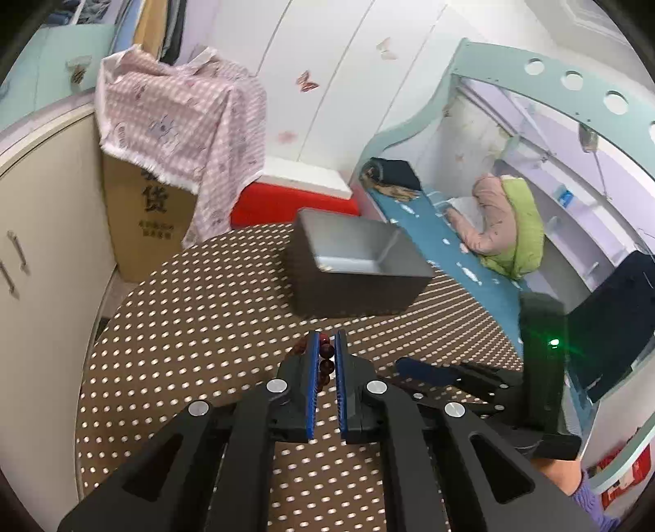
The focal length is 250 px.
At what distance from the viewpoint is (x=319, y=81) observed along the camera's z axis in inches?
43.61

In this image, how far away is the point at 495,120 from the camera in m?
1.365

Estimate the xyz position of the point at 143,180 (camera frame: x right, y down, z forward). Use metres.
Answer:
(-0.607, -0.309, 0.623)

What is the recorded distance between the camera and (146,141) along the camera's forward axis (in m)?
0.514

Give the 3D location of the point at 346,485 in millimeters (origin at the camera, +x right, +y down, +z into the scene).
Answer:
(13, 161, 144)

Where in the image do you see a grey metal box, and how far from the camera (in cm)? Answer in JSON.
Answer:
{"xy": [352, 262], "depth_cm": 34.4}

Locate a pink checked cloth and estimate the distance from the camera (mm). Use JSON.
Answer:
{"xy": [180, 119], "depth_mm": 502}

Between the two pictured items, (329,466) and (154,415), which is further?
(329,466)

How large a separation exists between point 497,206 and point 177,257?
161.2cm

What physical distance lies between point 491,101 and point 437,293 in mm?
1841

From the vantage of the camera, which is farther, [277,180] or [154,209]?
[277,180]

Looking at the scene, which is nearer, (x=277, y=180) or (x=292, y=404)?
(x=292, y=404)

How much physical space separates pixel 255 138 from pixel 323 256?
3.302ft

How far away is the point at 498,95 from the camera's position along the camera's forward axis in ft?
3.870

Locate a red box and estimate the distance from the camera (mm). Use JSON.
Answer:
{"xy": [287, 205], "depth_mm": 1261}

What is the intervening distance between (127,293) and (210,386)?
41.48 inches

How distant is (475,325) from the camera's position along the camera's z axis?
1.145ft

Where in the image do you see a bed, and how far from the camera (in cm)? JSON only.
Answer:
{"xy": [447, 233], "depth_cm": 140.3}

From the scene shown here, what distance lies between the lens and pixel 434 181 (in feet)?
5.721

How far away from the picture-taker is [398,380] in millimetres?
229

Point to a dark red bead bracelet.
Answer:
[326, 360]

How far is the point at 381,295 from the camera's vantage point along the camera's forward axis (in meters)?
0.256
